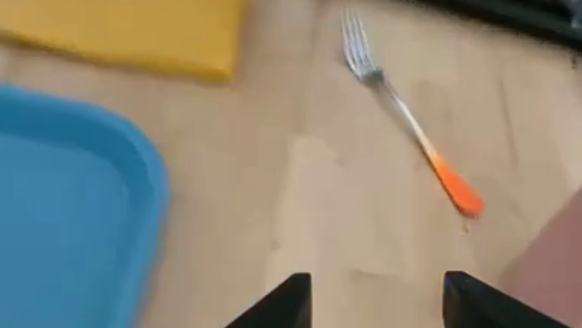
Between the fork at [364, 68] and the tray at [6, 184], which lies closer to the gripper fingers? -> The tray.
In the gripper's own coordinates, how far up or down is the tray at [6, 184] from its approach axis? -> Down by 27 mm.
